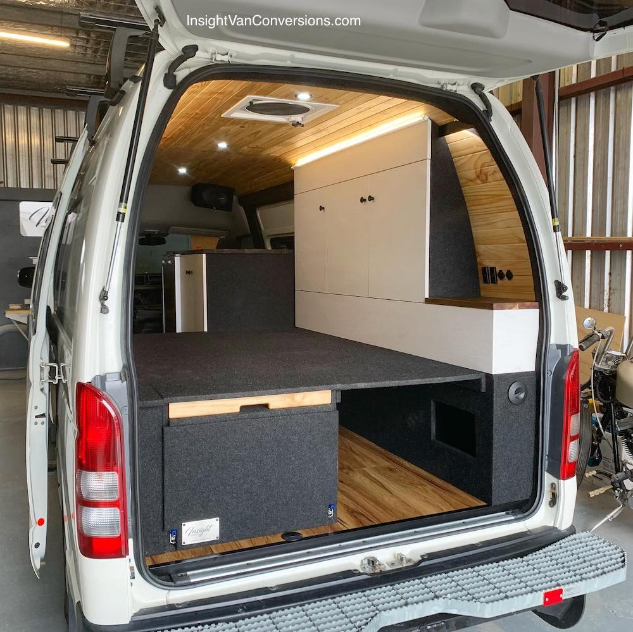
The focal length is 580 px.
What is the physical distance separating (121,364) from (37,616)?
4.77ft

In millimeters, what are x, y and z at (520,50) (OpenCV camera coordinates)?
(551, -718, 1578)

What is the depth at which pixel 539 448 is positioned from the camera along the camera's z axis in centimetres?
189

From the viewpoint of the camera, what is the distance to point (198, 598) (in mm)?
1412

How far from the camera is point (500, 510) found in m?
1.91

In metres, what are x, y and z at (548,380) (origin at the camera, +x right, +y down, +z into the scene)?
(0.75, 0.21, 1.90)

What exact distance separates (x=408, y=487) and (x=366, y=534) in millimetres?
913

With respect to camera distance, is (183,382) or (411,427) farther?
(411,427)

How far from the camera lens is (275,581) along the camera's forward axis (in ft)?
4.87

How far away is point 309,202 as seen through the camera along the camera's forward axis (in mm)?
3951

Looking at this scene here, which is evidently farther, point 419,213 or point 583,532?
point 419,213

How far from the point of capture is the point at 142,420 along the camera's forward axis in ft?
5.57

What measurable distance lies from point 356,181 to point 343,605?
2406mm

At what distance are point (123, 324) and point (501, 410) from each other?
1.38 metres

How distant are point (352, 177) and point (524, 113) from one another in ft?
7.92

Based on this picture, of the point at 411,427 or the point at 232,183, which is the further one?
the point at 232,183

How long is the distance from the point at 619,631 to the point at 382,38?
215 centimetres

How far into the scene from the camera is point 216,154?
13.0 ft

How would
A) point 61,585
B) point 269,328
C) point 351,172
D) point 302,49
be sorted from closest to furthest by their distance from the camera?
1. point 302,49
2. point 61,585
3. point 351,172
4. point 269,328

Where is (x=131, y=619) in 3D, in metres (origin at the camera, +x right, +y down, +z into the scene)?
(-0.42, 0.70, 1.35)

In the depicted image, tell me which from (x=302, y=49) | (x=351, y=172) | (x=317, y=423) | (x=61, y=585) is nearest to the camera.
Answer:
(x=302, y=49)

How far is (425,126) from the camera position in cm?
271

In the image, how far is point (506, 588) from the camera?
4.94ft
